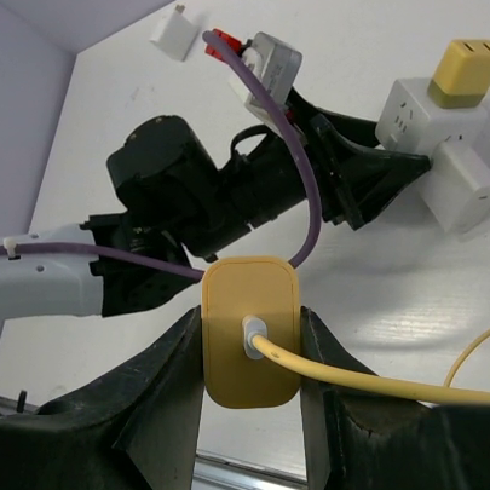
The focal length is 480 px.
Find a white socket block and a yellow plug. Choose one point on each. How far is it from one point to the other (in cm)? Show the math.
White socket block: at (460, 189), depth ~ 37.5 cm
Yellow plug: at (471, 62), depth ~ 35.3 cm
Offset across the image ~ 9.2 cm
Depth offset = 37.5 - 35.3 = 2.2 cm
Distance = sqrt(offset across the image**2 + depth offset**2) = sqrt(9.2**2 + 2.2**2) = 9.5 cm
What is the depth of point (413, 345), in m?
0.410
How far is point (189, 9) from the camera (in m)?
0.786
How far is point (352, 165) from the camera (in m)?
0.358
